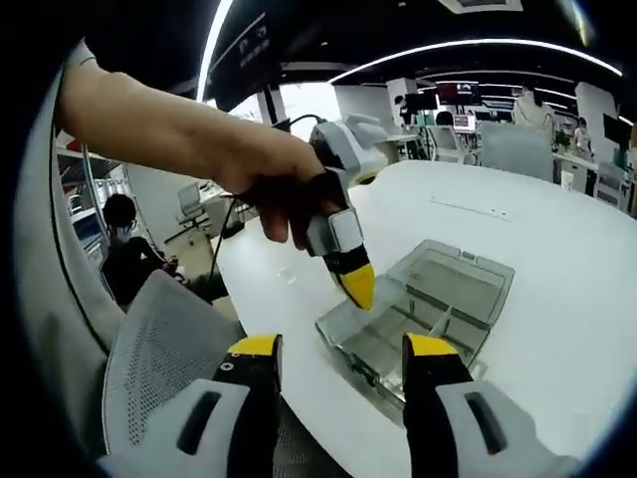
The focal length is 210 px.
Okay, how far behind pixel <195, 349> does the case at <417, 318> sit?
6cm

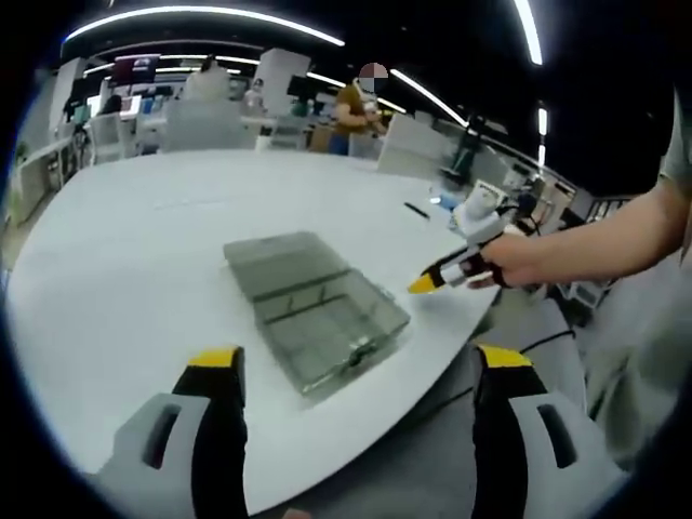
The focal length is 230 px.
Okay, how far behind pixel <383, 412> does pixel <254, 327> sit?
5cm

